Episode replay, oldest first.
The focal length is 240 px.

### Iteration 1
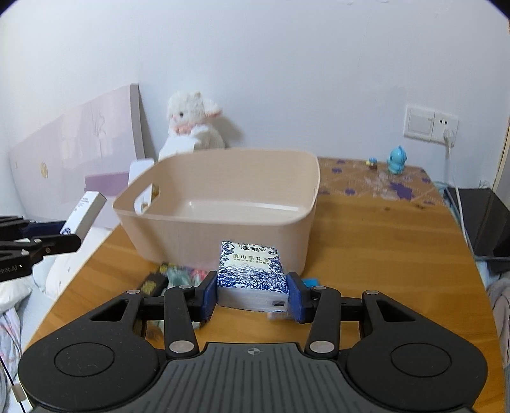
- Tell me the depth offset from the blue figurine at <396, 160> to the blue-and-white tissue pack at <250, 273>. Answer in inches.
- Depth difference is -15.0 inches.
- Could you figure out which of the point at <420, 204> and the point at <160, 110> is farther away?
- The point at <160, 110> lies farther out.

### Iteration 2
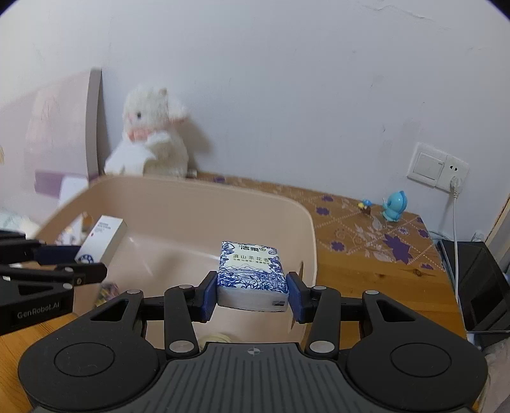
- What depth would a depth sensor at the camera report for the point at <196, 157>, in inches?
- The point at <196, 157> sits about 21.9 inches away.
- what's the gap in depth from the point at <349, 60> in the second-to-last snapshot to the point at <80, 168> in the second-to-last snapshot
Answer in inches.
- 13.1 inches.
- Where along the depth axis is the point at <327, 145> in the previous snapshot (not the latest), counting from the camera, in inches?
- Maybe 24.2 inches.
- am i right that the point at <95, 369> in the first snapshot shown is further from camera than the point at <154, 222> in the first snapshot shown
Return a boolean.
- false
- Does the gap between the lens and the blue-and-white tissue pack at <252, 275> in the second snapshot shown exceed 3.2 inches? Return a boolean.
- true
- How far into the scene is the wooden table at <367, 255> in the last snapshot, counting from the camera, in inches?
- Approximately 15.1 inches.
